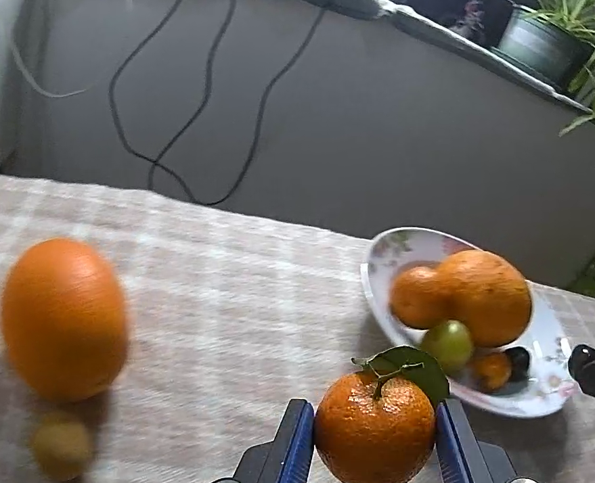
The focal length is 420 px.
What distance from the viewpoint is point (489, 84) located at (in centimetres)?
55.5

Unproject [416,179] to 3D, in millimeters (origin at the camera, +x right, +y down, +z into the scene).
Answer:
(189, -104, 651)

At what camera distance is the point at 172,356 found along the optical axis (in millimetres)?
205

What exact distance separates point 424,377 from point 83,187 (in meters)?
0.279

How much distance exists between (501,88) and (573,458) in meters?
0.539

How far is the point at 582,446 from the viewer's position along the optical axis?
8.85 inches

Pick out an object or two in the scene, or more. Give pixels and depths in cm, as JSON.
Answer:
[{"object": "pink checked cloth", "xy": [221, 287], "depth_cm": 25.6}, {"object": "potted plant", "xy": [545, 36], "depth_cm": 55.3}, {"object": "small leafy mandarin", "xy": [373, 437], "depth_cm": 10.0}, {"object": "small brown fruit", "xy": [60, 444], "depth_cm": 13.0}, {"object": "white floral plate", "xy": [545, 320], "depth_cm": 29.1}]

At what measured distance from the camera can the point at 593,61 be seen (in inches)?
18.89

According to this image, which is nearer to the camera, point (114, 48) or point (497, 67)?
point (114, 48)

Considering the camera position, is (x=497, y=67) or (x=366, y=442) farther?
(x=497, y=67)

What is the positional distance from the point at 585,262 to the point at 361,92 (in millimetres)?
695

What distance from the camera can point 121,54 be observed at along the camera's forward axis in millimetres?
472

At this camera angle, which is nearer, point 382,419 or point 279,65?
point 382,419

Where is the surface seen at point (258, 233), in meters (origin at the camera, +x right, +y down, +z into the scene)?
(-0.030, -0.007, 0.315)

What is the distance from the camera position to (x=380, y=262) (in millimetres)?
279

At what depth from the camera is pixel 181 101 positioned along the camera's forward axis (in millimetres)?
519

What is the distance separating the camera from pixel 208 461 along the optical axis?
0.539ft

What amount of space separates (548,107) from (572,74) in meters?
0.103
